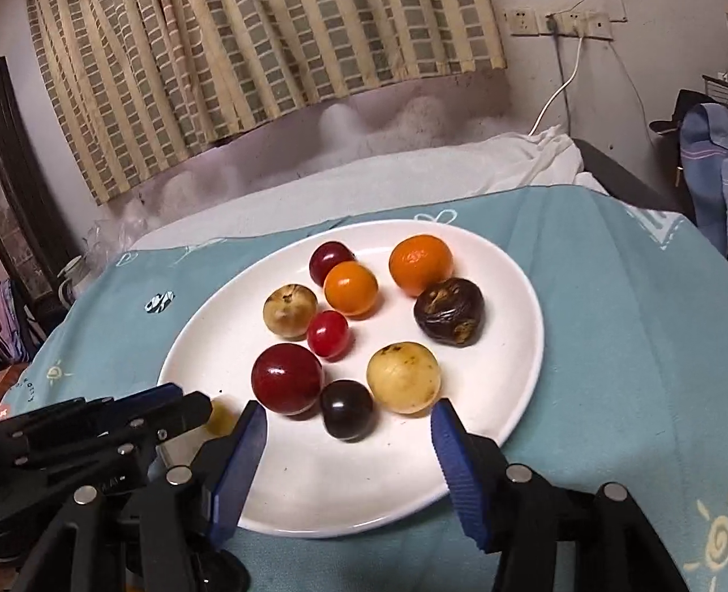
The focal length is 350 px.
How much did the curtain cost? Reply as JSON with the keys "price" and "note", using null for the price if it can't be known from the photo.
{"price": null, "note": "The photo can't show what the curtain cost."}

Which sits closer to the camera, the spot at <380, 116> or the dark fruit located at <347, 409>, in this frame?
That would be the dark fruit located at <347, 409>.

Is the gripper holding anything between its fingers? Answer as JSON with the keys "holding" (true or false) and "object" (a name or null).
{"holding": false, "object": null}

distance from camera to the spot at <399, 50> in inches?
I'd say 27.5 inches.

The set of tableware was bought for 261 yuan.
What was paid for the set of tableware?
The set of tableware cost 261 yuan.

Determine the distance from the dark fruit located at <347, 409> to the spot at <140, 241>. Report lengths in inches.
My estimate is 28.2 inches.

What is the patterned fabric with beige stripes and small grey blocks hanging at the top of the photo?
A curtain

Estimate how far from the lens the spot at <617, 371> is. Report lengths in inches.
5.6 inches.

